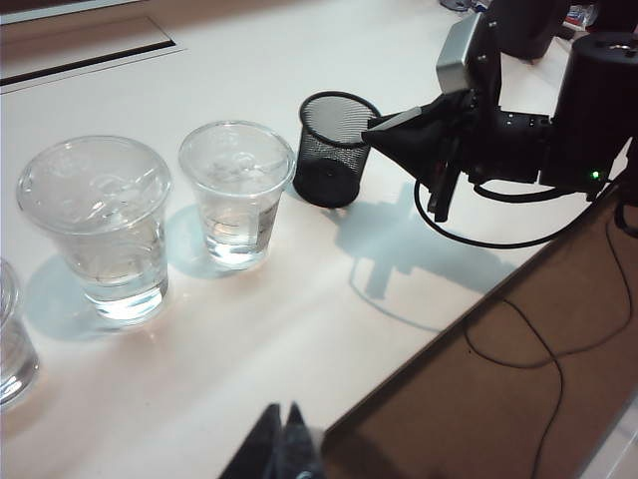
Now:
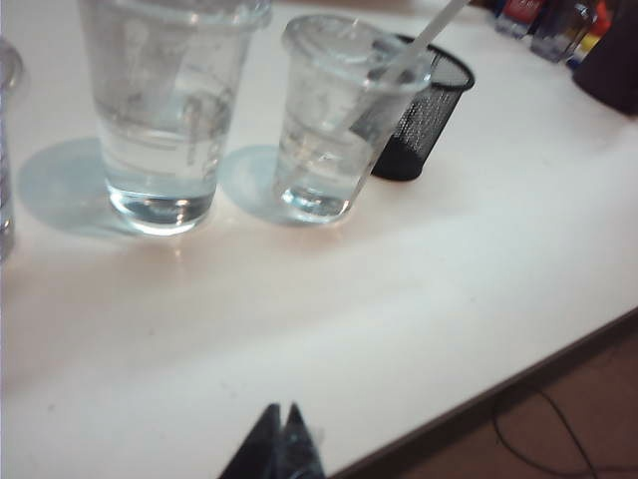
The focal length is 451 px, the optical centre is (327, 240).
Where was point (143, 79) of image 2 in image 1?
[96, 259]
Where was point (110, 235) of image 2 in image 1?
[101, 334]
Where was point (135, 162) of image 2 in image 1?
[105, 295]
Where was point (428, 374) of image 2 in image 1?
[342, 381]
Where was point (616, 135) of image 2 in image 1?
[514, 93]
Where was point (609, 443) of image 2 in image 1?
[568, 331]
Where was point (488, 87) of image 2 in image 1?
[395, 74]
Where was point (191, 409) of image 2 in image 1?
[185, 450]
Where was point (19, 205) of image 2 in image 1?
[33, 331]
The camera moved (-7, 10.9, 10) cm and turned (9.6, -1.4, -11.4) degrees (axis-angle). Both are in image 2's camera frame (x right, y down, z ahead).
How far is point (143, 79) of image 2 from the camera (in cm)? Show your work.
Match in image 1: (96, 259)
Lens distortion: small
Corrected for the turn = (96, 259) rotated by (-9.6, 1.4, 11.4) degrees = (100, 289)
Disparity in y = 289 - 79 = 210 px
Pixels from centre = 289 - 240 = 49 px
Depth = (focal length * move down - pixels from centre * move ahead) / disparity = (451 * 10.9 - 49 * 10) / 210 = (4915.9 - 490) / 210 = 4425.9 / 210 = 21.1 cm
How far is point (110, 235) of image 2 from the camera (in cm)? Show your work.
Match in image 1: (101, 334)
Lens distortion: small
Corrected for the turn = (101, 334) rotated by (-9.6, 1.4, 11.4) degrees = (83, 366)
Disparity in y = 366 - 235 = 131 px
Pixels from centre = 366 - 240 = 126 px
Depth = (focal length * move down - pixels from centre * move ahead) / disparity = (451 * 10.9 - 126 * 10) / 131 = (4915.9 - 1260) / 131 = 3655.9 / 131 = 27.9 cm
